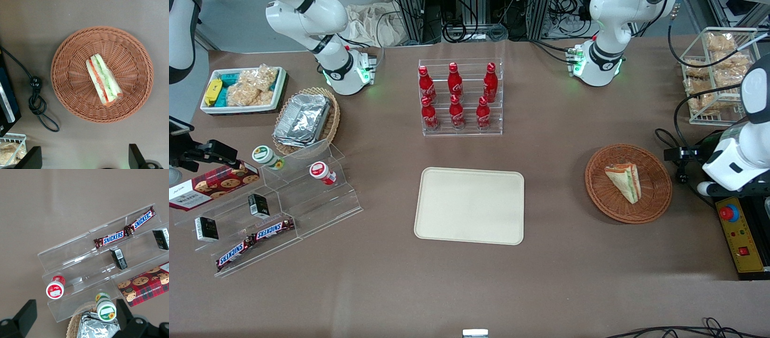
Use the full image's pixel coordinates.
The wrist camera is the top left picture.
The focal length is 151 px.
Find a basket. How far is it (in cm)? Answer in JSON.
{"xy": [68, 78], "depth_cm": 48.1}
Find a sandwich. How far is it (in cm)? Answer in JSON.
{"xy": [103, 79], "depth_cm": 39.5}
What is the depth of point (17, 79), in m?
0.50
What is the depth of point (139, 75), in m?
0.46
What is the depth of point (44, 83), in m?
0.50
